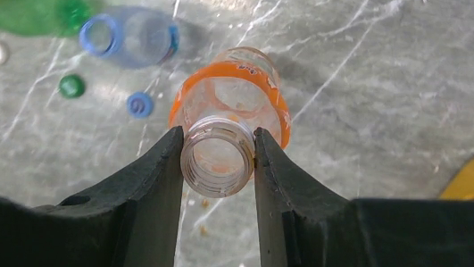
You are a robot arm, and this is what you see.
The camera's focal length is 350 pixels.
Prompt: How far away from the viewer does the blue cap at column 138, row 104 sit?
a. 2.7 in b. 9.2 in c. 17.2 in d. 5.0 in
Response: c. 17.2 in

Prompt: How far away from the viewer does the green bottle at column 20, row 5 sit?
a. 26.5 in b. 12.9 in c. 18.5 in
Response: b. 12.9 in

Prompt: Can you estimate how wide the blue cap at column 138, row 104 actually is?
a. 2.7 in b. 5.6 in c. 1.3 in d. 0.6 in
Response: c. 1.3 in

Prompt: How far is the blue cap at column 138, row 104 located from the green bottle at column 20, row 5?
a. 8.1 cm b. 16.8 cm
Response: b. 16.8 cm

